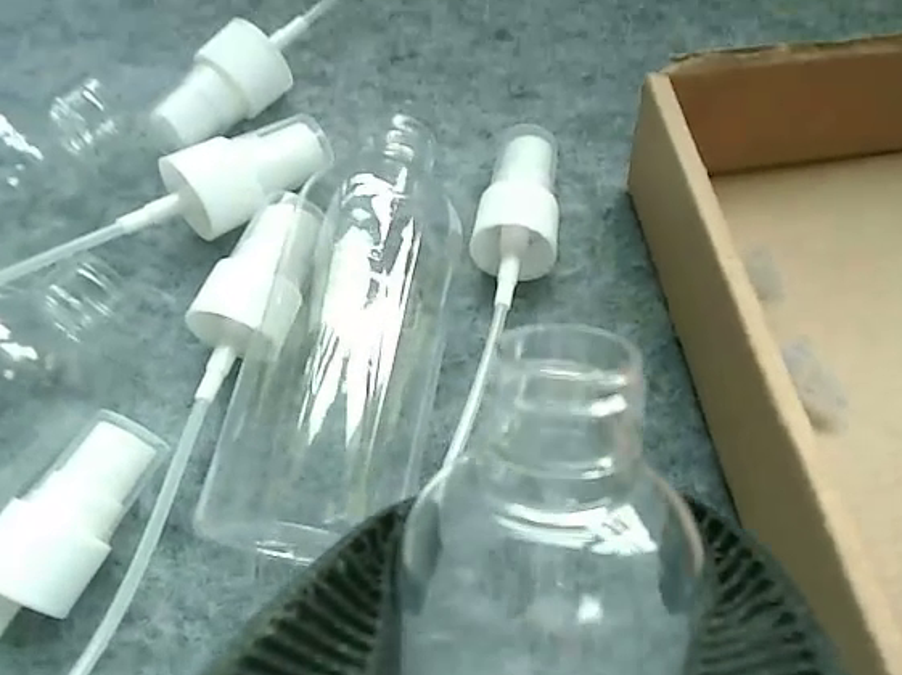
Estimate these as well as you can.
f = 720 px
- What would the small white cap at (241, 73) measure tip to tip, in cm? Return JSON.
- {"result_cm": 4.3}
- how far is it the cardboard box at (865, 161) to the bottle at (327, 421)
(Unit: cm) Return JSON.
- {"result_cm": 17.6}
